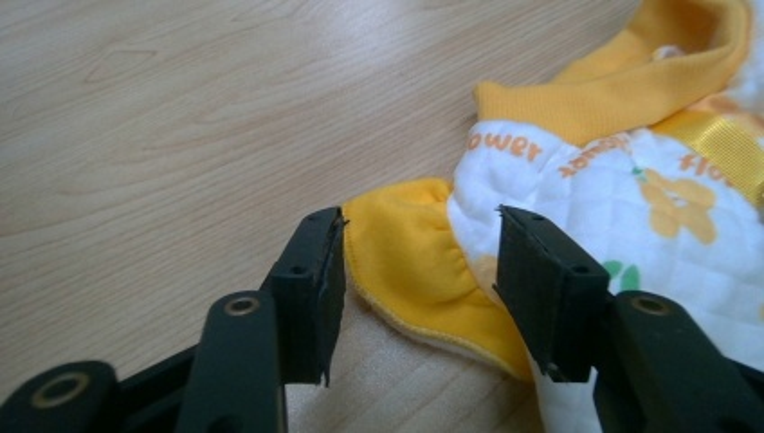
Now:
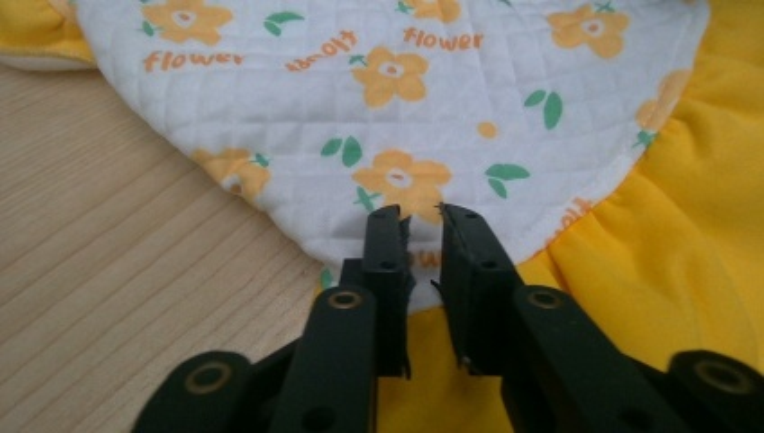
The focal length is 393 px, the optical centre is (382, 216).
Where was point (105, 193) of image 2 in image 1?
hidden
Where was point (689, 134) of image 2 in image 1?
out of view
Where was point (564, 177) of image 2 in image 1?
out of view
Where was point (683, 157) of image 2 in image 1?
out of view
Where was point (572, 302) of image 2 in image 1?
on the gripper
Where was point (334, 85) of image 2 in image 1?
hidden
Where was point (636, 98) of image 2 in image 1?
out of view
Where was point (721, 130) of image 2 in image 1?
out of view
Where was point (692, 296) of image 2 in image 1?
out of view
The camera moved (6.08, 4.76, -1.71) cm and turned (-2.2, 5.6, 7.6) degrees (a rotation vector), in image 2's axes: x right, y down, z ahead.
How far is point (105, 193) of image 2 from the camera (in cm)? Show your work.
Match in image 1: hidden, so can't triangulate
Depth by eye ≈ 12.9 cm
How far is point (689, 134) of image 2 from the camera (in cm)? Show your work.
Match in image 1: out of view, so can't triangulate
Depth by eye ≈ 12.5 cm
